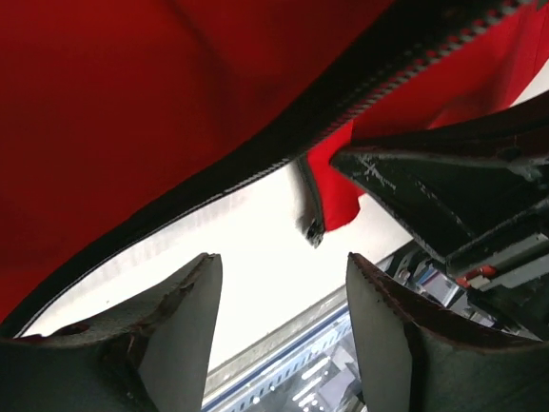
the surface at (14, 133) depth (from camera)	9.9 cm.
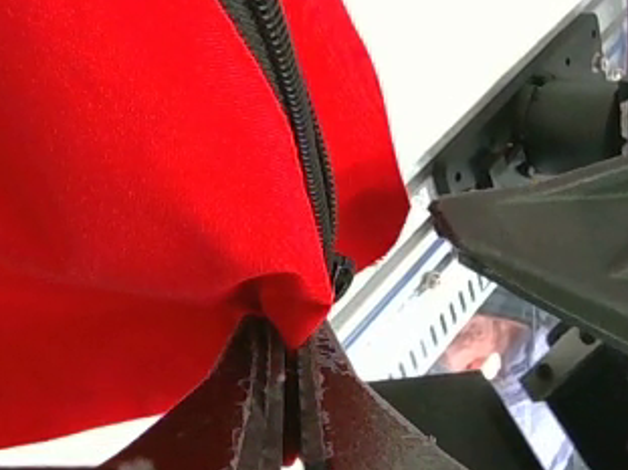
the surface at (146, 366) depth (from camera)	16.2 cm.
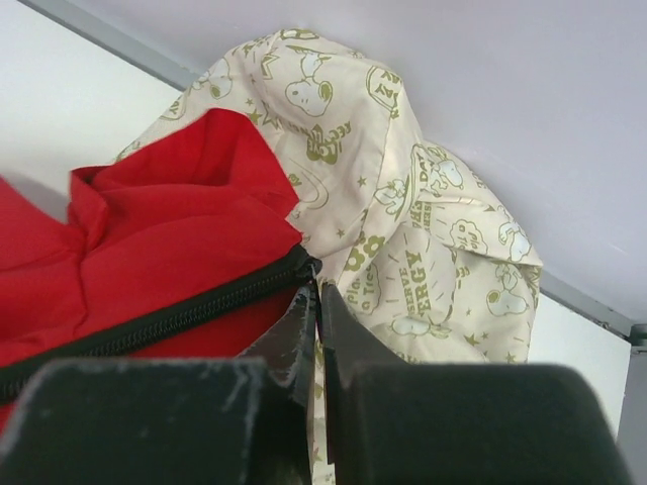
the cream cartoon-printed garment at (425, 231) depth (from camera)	28.6 cm.
